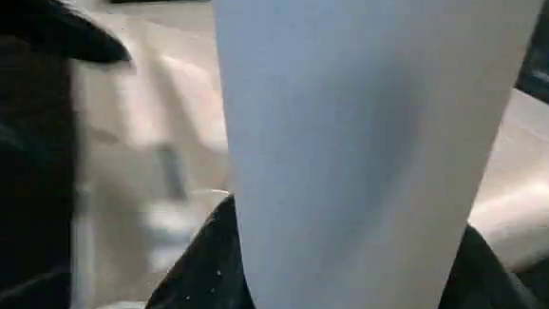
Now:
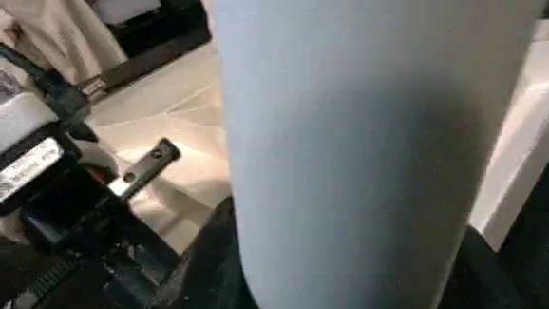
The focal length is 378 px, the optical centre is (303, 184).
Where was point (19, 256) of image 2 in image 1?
out of view
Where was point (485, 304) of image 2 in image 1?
on the gripper
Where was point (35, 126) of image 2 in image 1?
out of view
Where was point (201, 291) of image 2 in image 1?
on the gripper
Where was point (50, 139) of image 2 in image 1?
out of view
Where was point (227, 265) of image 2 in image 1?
on the gripper
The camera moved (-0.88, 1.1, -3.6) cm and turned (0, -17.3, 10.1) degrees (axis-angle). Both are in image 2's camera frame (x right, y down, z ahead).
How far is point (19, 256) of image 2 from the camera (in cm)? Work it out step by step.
Match in image 1: out of view, so can't triangulate
Estimated depth ≈ 34.2 cm
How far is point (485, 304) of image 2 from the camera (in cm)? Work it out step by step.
Match in image 1: it moves with the camera, so can't triangulate
Estimated depth ≈ 6.4 cm
